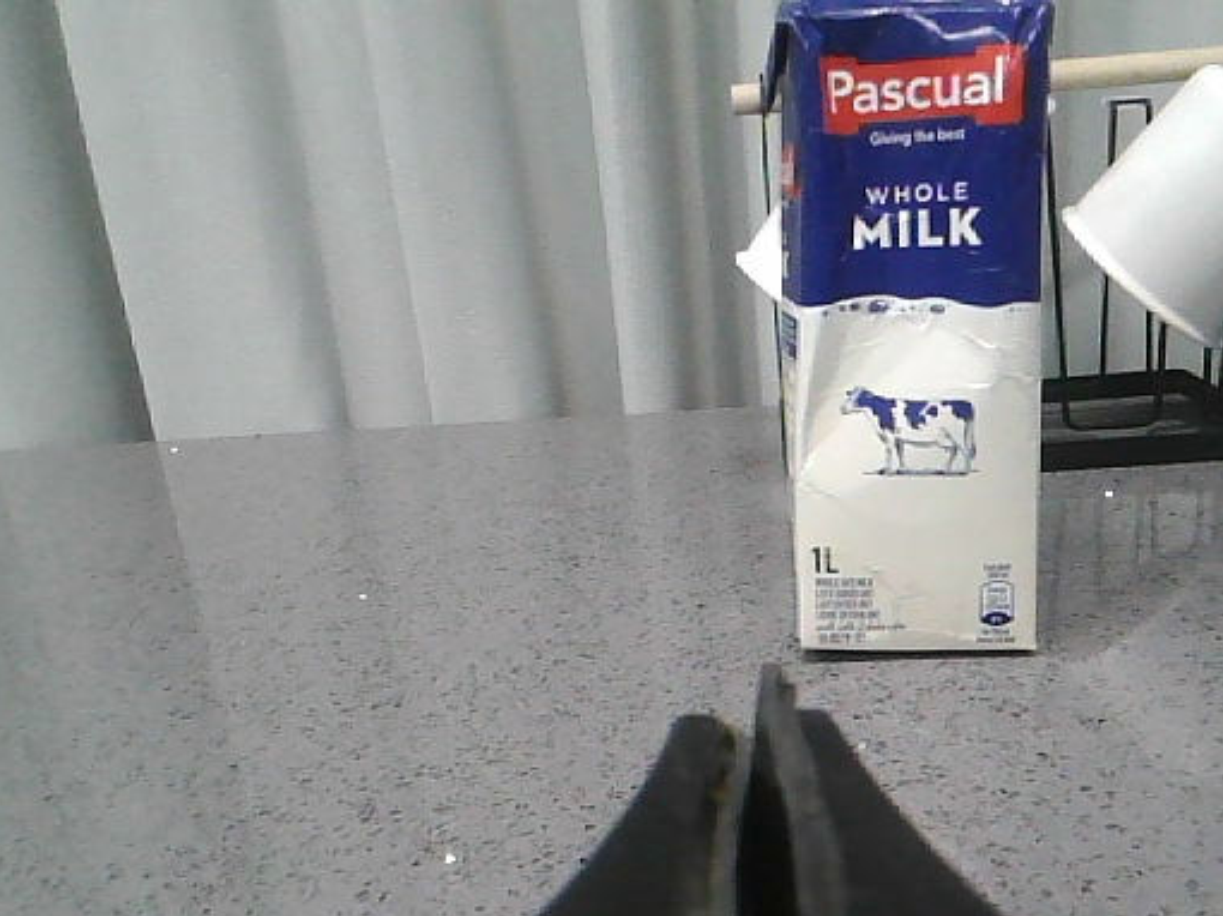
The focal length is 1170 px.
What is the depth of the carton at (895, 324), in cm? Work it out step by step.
Physical span ≈ 7.4 cm
Edges: (782, 324), (1039, 324)
Span in the image = 1039 - 782 = 257 px
Distance from the camera = focal length × physical span / span in the image = 1170 × 7.4 / 257 = 33.7 cm
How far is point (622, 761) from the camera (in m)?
0.327
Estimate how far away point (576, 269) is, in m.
0.710
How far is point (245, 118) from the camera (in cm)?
66.5
